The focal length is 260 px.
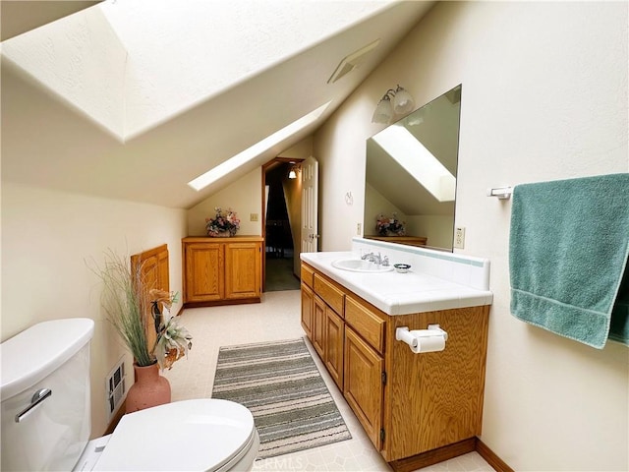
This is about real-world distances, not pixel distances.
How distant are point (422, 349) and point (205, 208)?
3.46 m

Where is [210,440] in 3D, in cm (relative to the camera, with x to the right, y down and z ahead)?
(-33, 65, 84)

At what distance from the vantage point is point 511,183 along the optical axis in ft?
3.95

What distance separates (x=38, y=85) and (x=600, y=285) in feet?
5.56

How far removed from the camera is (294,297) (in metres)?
3.95

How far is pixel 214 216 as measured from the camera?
3.74 metres

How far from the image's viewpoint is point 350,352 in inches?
58.8

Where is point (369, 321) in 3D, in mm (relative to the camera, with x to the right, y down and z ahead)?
(262, 408, 1268)

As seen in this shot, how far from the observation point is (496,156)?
127 centimetres

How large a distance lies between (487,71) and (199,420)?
6.43 ft

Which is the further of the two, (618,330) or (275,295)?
(275,295)

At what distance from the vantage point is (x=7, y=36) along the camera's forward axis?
1.84 ft

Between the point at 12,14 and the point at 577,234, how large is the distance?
1610mm

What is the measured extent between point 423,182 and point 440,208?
282 mm

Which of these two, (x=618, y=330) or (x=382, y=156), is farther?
(x=382, y=156)

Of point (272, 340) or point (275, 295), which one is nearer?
point (272, 340)

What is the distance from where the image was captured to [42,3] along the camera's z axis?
543mm

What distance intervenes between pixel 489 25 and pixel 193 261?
339cm

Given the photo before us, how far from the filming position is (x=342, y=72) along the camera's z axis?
72.4 inches

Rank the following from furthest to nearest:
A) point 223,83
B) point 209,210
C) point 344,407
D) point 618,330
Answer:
1. point 209,210
2. point 344,407
3. point 223,83
4. point 618,330

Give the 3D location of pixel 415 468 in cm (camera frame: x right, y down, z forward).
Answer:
(48, 112, 127)

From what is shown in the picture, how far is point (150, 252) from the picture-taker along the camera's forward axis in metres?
1.96

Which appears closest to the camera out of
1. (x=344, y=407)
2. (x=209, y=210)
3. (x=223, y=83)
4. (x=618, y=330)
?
(x=618, y=330)
